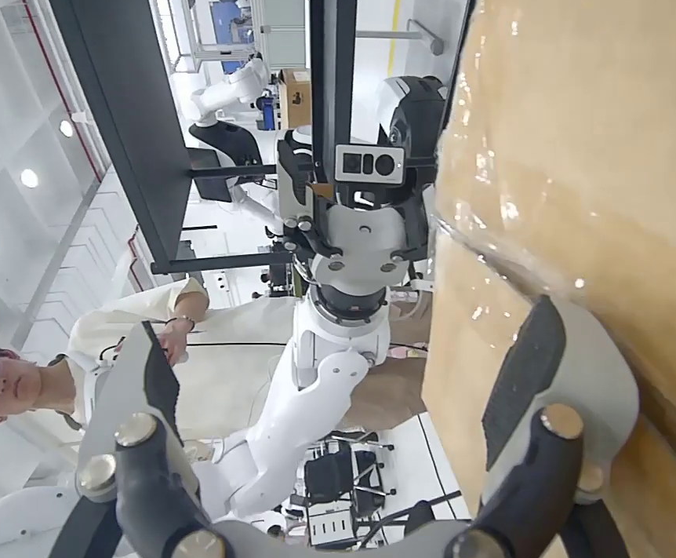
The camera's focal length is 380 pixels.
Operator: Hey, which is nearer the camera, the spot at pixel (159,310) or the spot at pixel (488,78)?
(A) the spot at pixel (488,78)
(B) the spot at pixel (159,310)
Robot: (A) the spot at pixel (488,78)
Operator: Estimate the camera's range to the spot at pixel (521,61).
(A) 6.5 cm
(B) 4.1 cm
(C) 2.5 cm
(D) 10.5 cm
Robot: (D) 10.5 cm
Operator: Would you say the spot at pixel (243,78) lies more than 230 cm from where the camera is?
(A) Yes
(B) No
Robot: (B) No
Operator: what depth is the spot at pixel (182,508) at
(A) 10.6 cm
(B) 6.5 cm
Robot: (B) 6.5 cm
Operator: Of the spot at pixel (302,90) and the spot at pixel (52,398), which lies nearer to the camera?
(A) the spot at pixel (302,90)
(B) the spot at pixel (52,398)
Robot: (B) the spot at pixel (52,398)
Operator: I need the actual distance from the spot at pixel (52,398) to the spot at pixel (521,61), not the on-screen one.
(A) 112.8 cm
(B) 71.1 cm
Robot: (A) 112.8 cm
